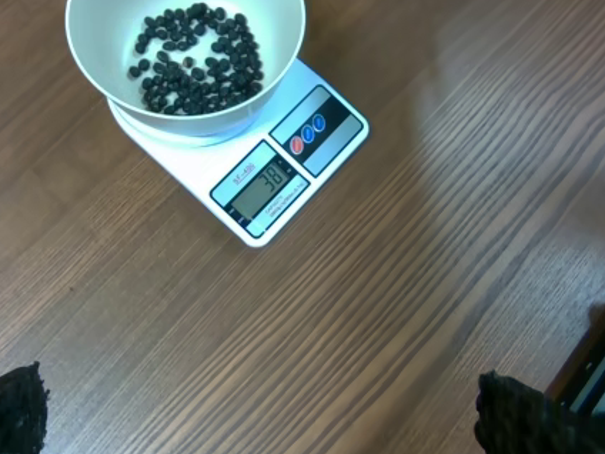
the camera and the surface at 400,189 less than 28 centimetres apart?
no
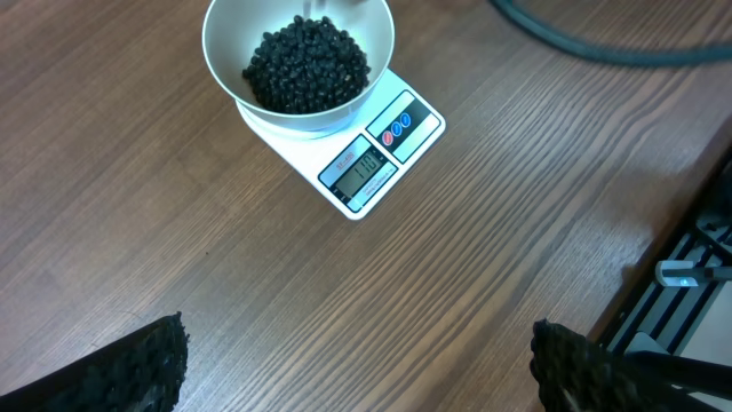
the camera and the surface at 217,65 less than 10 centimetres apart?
no
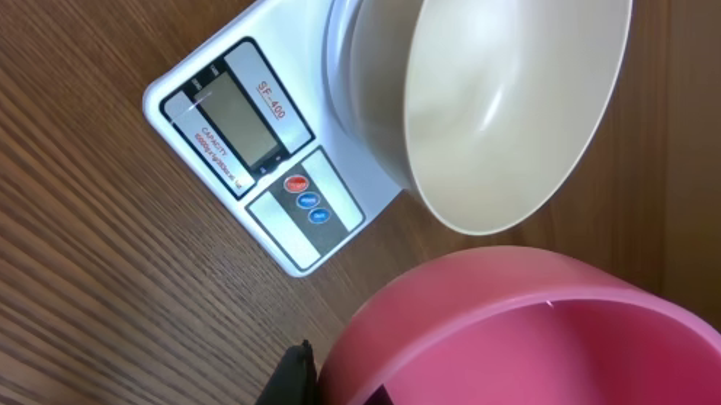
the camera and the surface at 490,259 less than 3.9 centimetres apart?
no
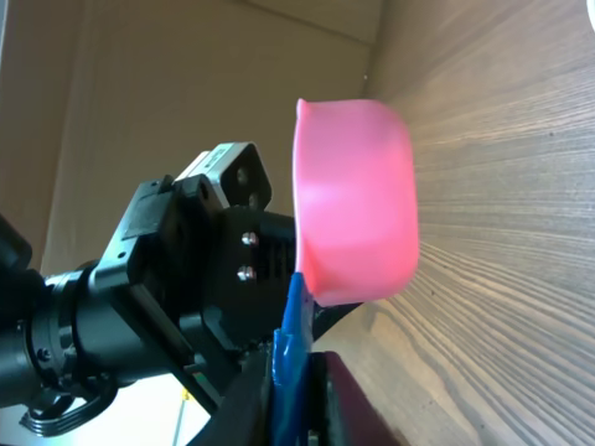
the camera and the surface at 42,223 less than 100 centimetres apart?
yes
